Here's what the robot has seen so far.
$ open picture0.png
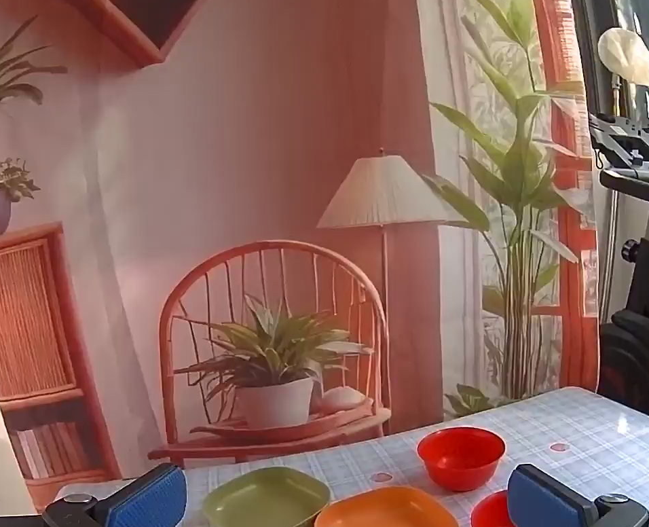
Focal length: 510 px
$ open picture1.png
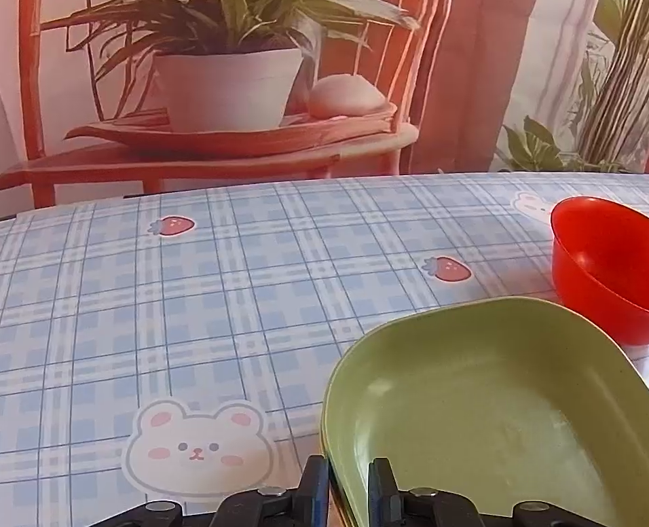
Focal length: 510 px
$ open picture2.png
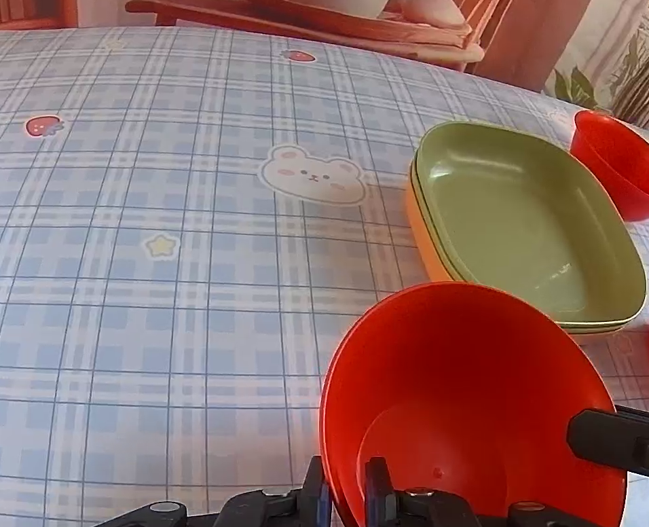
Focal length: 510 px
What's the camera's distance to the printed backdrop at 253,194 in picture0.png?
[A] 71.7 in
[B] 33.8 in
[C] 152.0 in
B
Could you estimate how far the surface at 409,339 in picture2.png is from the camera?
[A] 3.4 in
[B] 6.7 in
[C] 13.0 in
B
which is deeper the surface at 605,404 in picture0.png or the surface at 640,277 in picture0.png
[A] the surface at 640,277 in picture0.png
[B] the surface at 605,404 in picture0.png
A
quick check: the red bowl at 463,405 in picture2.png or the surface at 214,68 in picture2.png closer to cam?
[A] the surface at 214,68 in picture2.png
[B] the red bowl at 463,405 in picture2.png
B
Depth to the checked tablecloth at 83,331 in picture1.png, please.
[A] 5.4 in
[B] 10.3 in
B
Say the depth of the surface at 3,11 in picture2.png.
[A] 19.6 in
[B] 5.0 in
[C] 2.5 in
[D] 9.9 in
A
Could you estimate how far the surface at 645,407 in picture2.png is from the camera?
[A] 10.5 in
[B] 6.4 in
A
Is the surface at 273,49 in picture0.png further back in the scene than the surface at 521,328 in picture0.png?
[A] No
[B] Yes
A
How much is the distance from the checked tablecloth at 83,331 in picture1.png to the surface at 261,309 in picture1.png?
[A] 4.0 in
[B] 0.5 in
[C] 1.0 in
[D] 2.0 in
A
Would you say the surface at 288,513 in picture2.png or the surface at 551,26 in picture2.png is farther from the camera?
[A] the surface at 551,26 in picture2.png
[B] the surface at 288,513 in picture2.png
A
